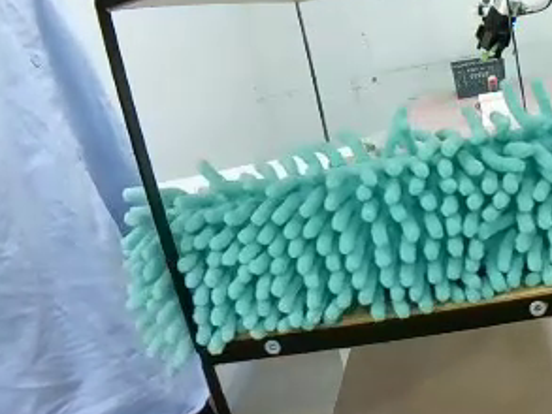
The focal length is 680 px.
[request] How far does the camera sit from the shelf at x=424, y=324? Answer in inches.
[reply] 11.9 inches, roughly.
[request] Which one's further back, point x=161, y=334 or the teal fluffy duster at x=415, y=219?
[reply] Point x=161, y=334, I'd say.
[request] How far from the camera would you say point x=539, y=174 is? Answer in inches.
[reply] Point x=539, y=174 sits about 10.3 inches away.
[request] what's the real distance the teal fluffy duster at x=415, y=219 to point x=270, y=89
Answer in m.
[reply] The distance is about 3.389 metres.
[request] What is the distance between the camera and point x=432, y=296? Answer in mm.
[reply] I'd estimate 290 millimetres.
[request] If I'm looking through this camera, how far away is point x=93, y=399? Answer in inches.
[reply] 20.0 inches, roughly.
